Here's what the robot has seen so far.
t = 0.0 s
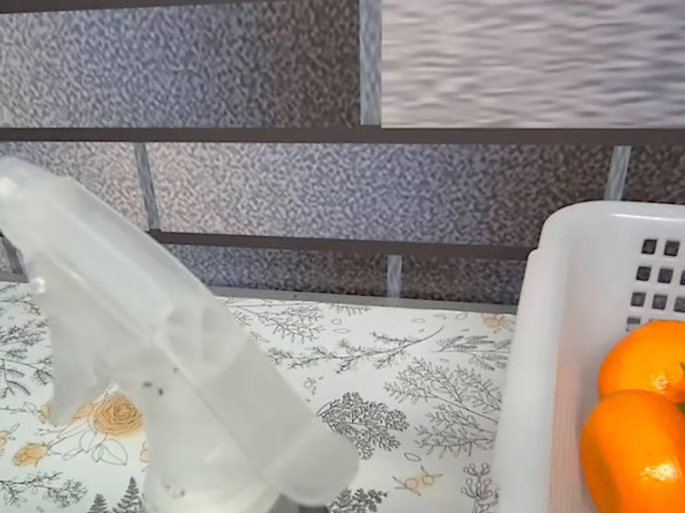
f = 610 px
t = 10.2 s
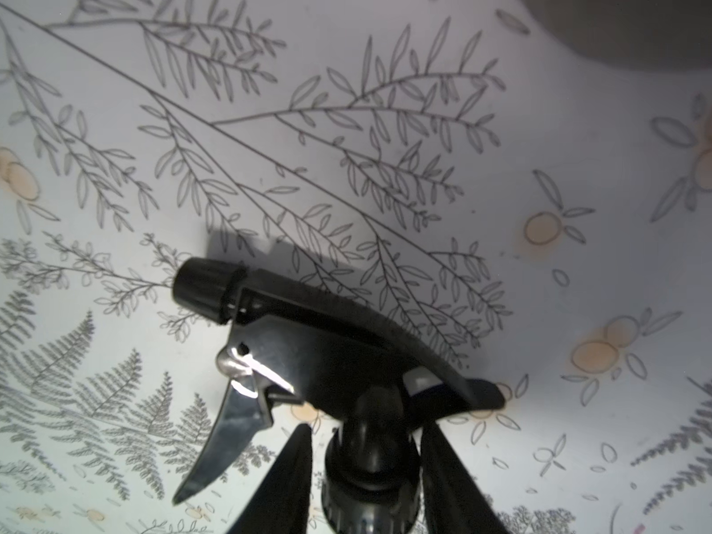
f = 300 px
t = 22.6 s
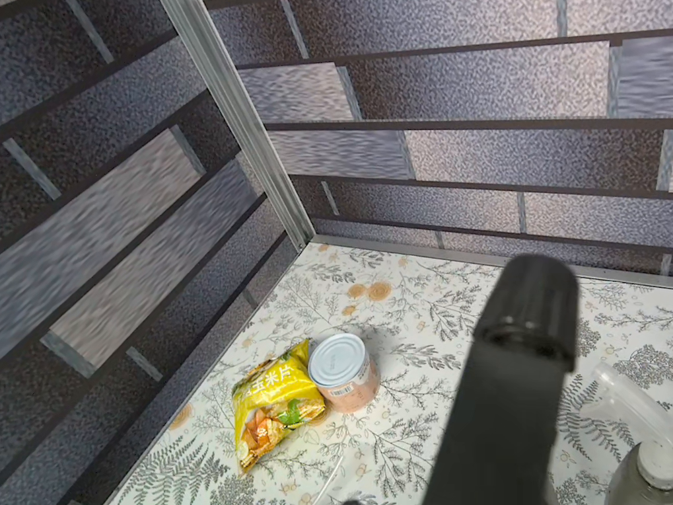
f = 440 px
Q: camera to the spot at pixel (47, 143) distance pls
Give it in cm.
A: 59.8
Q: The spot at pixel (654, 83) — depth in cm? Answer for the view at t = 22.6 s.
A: 42.8
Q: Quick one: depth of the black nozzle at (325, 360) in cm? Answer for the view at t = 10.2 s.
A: 8.2
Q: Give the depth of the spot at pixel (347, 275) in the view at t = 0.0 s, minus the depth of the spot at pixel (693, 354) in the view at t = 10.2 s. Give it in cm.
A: 42.5
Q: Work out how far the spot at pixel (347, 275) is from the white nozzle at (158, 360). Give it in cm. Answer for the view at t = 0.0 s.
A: 40.5
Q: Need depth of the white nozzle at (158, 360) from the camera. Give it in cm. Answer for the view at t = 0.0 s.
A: 10.3
